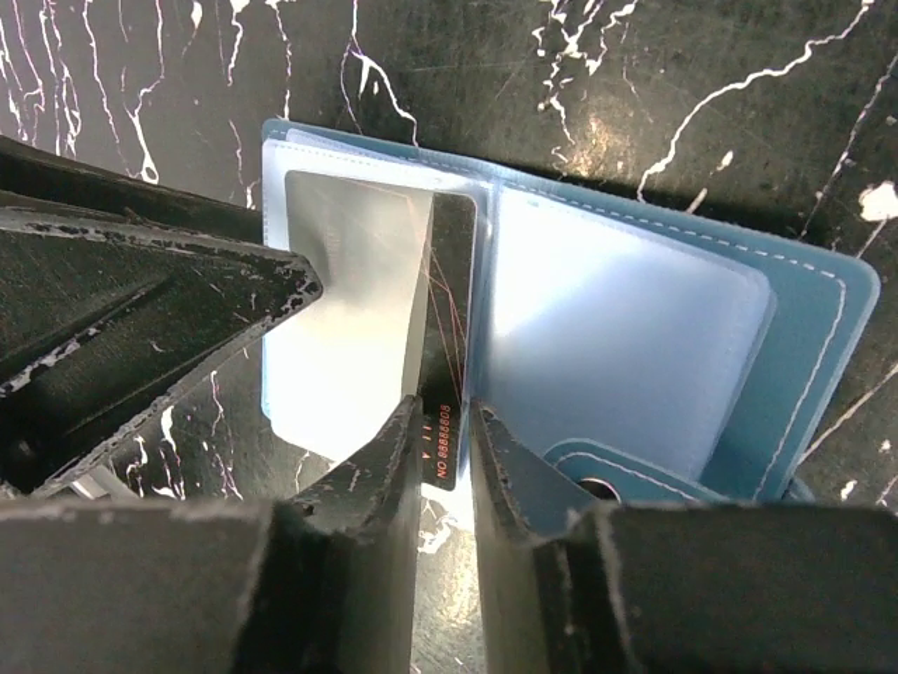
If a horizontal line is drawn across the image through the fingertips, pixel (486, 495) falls below it.
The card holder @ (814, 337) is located 86 mm from the end effector's fingertips.
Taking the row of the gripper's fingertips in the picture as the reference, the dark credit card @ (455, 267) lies above it.
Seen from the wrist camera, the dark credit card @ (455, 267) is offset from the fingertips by 2 mm to the right.
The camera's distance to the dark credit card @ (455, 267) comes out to 132 mm.
